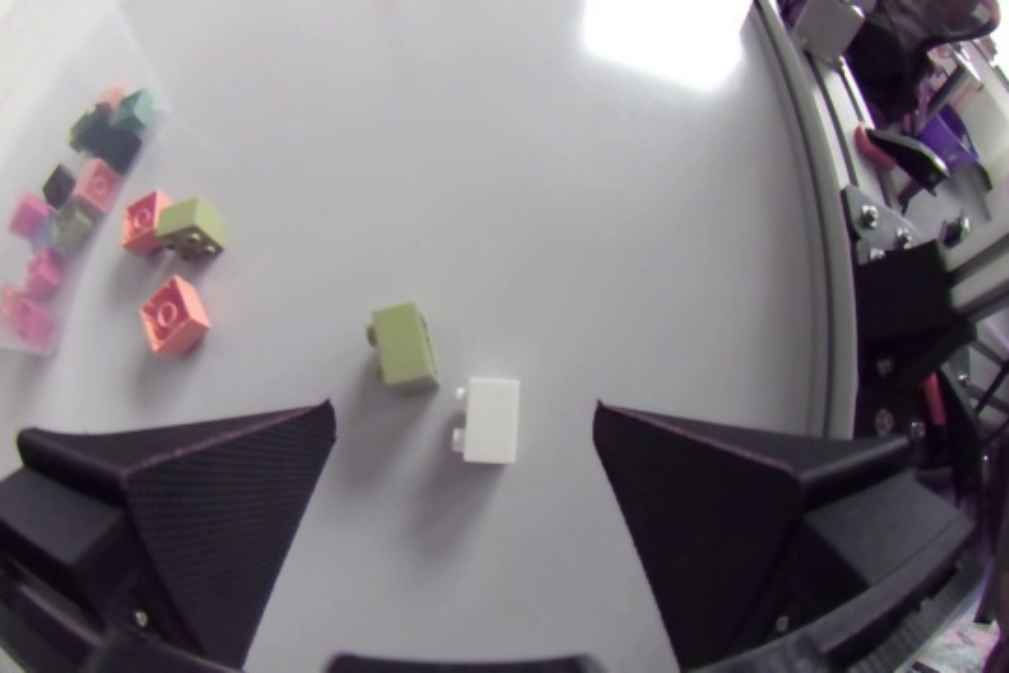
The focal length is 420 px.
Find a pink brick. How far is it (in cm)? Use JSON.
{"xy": [174, 318], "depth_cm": 18.5}
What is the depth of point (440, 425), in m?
0.185
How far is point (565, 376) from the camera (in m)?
0.189
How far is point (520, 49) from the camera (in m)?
0.260
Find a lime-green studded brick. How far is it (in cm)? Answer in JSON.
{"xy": [398, 335], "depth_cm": 16.6}
